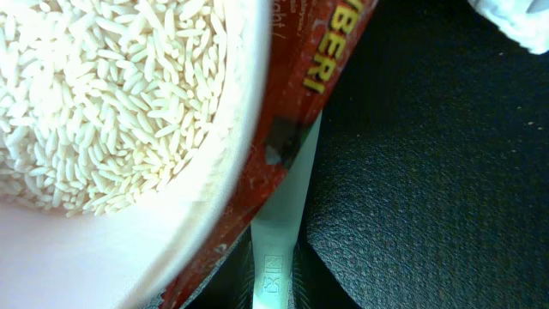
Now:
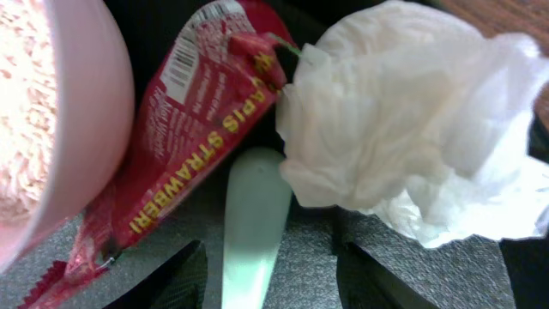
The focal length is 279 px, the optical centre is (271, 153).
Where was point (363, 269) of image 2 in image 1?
on the gripper
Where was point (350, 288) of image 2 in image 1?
on the gripper
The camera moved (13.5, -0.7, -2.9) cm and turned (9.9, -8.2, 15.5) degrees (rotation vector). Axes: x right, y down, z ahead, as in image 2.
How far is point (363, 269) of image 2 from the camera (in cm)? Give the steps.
Same point in image 1: it moves with the camera, so can't triangulate
Depth ≈ 7.2 cm
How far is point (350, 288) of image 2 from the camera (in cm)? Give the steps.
Same point in image 1: it moves with the camera, so can't triangulate
Depth ≈ 8.2 cm
